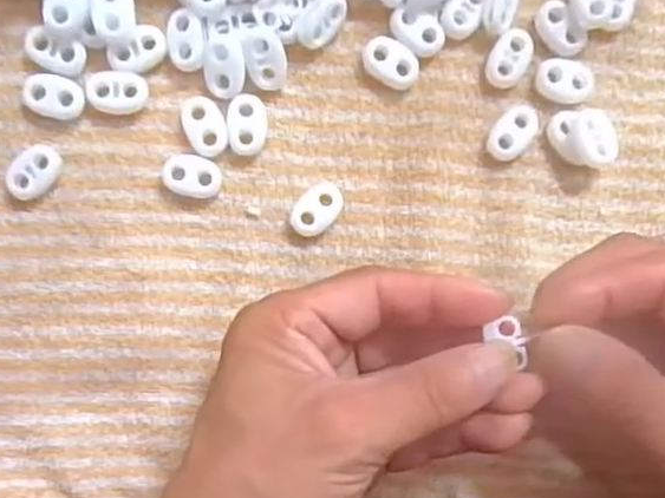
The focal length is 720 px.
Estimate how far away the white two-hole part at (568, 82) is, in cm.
28.0
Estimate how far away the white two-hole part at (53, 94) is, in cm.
27.2
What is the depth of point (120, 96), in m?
0.271
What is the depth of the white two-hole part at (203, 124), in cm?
27.5
